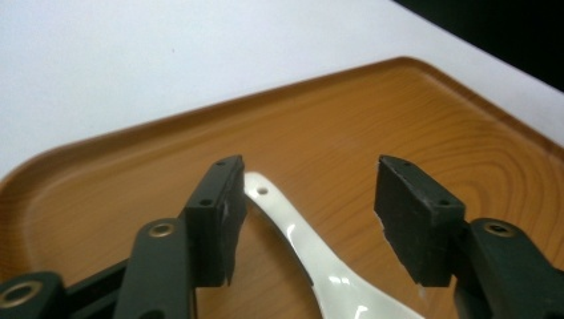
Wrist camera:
(1) Depth reading at the surface at (257, 16)? Roughly is fine. Spell it out.
Solution: three hundred thirty-two millimetres
(2) how far away is the surface at (446, 138) from the camera in this shot
Roughly is fine. Spell it out.
Solution: two hundred forty-five millimetres
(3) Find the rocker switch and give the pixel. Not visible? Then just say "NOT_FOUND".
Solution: NOT_FOUND
(4) Quick check: how far is the white spoon near (313, 259) from the surface at (214, 277)? Roughly is fine. Spell it out. Not visible? Then just say "NOT_FOUND".
Solution: fifty millimetres
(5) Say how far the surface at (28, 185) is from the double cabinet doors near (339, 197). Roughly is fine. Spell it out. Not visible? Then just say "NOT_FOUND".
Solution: NOT_FOUND
